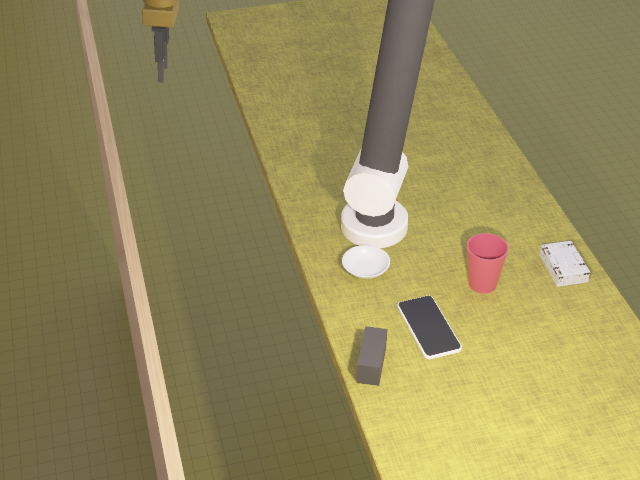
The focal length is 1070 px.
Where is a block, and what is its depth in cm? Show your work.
Pixel: (372, 356)
Edge pixels: (366, 383), (377, 328)
Size in pixels = sqrt((377 - 366)**2 + (383 - 328)**2) = 56 px
Physical size ~ 10.0 cm
Depth = focal length * physical size / size in pixels = 1070 * 10.0 / 56 = 191.1 cm
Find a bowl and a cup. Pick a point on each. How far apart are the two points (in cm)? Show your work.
Bowl: at (366, 261), depth ~ 205.5 cm
Cup: at (485, 261), depth ~ 192.6 cm
Offset across the image ~ 20.9 cm
Depth offset = 205.5 - 192.6 = 12.9 cm
Straight-line distance = sqrt(offset across the image**2 + depth offset**2) = sqrt(20.9**2 + 12.9**2) = 24.6 cm
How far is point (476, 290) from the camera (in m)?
1.992
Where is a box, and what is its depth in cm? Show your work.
Pixel: (564, 263)
Edge pixels: (549, 272), (579, 255)
Size in pixels = sqrt((579 - 549)**2 + (272 - 255)**2) = 34 px
Physical size ~ 6.9 cm
Depth = focal length * physical size / size in pixels = 1070 * 6.9 / 34 = 217.1 cm
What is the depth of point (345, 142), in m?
2.362
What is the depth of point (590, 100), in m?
4.144
